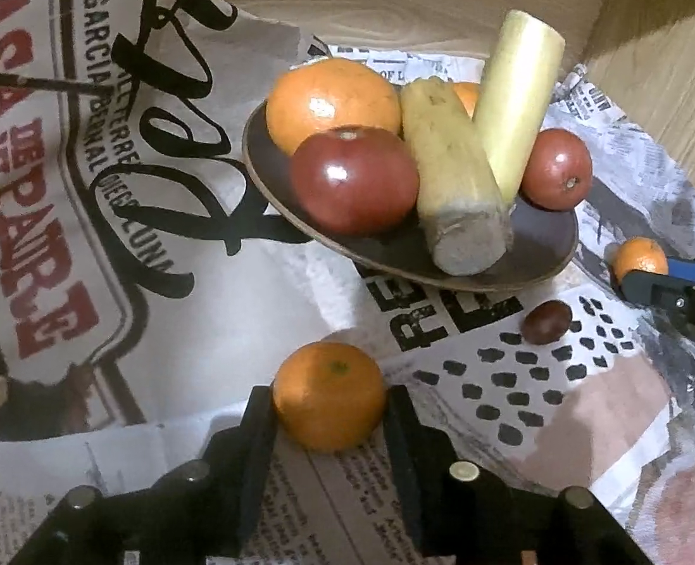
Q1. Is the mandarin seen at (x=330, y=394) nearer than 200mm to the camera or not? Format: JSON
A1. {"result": true}

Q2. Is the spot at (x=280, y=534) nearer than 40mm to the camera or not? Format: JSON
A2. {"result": false}

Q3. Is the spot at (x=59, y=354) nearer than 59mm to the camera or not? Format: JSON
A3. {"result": false}

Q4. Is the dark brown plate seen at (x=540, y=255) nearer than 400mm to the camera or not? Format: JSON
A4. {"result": true}

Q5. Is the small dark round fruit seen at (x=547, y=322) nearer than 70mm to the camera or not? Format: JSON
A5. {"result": false}

